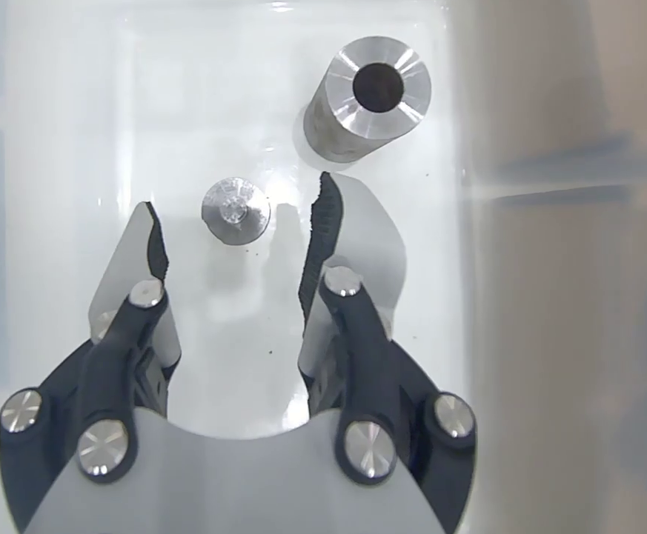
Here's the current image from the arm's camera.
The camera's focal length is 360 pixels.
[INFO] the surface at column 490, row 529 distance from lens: 19.5 centimetres
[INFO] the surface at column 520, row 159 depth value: 15.0 centimetres
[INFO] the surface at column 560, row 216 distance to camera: 13.8 centimetres
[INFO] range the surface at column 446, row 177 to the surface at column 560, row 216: 5.8 centimetres
